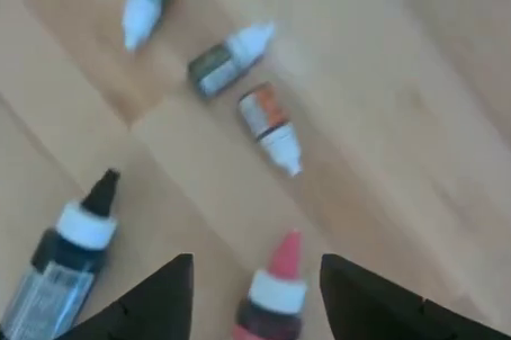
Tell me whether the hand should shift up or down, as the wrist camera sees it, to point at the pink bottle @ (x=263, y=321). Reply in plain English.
Head down to aim at the pink bottle @ (x=263, y=321).
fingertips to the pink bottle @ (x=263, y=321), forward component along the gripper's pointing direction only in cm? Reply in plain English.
5.1 cm forward.
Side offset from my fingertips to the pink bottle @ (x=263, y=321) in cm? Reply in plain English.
0.9 cm to the right, roughly.
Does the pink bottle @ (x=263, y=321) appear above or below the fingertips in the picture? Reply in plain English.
In the picture, the pink bottle @ (x=263, y=321) is below the fingertips.
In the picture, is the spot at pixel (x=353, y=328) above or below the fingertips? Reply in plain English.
In the picture, the spot at pixel (x=353, y=328) is below the fingertips.
